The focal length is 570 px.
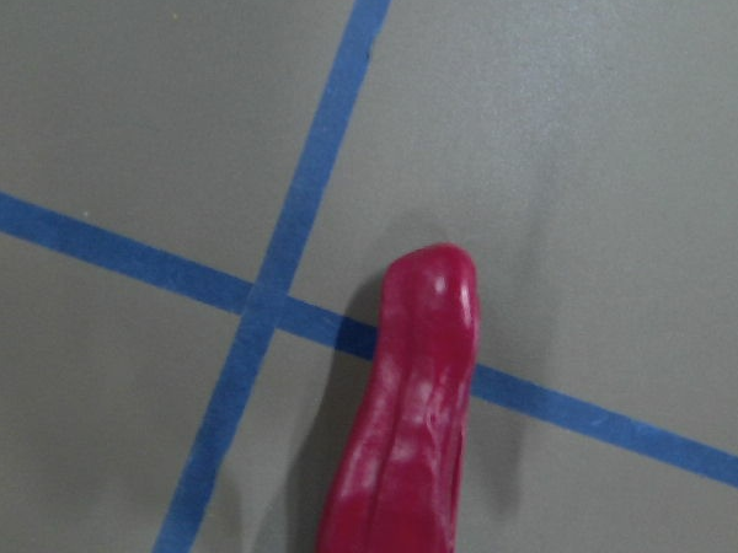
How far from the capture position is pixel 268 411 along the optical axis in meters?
0.163

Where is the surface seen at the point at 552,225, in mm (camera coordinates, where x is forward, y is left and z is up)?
(178, -58, 16)

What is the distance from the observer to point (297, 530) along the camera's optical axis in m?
0.163

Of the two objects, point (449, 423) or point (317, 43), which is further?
point (317, 43)

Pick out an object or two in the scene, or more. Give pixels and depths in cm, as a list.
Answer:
- blue tape crossing (265, 305): 16.4 cm

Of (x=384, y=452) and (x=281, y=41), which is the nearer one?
(x=384, y=452)

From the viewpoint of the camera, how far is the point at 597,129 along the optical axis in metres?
0.182

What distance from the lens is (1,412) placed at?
15.3 cm

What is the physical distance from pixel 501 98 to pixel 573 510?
13.0 cm

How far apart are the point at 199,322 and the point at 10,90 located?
3.20 inches

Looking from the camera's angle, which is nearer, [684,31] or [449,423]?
[449,423]

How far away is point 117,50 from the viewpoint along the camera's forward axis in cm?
16.0

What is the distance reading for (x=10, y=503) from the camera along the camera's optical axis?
0.153 metres

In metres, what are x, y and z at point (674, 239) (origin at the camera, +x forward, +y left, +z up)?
(0.185, -0.100, 0.012)

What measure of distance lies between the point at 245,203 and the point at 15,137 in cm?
6.4

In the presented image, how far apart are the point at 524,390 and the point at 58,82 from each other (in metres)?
0.161

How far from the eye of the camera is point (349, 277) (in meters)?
0.168

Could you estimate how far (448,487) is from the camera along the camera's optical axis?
14.7cm
